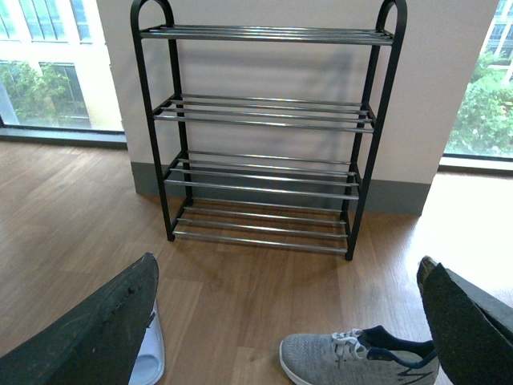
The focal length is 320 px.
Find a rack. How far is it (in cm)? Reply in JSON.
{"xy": [255, 220], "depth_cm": 93.7}
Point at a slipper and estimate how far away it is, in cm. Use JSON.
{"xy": [148, 366], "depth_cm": 54.8}
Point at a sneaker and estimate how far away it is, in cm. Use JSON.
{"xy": [362, 357], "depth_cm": 48.5}
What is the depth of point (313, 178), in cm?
96.6
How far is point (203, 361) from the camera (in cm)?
58.3
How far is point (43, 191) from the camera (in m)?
1.080
